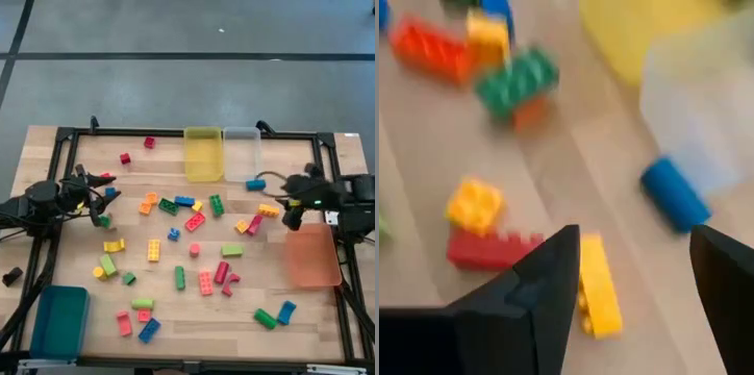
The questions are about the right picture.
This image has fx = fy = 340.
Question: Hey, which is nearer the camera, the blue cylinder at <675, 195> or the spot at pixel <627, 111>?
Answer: the blue cylinder at <675, 195>

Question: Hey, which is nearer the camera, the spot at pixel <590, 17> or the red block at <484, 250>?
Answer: the red block at <484, 250>

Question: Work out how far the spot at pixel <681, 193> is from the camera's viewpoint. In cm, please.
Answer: roughly 25.7 cm

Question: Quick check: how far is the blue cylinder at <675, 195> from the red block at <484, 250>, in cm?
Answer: roughly 14.6 cm

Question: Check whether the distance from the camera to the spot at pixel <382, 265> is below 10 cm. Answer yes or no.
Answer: no

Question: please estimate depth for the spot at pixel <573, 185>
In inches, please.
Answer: roughly 11.1 in

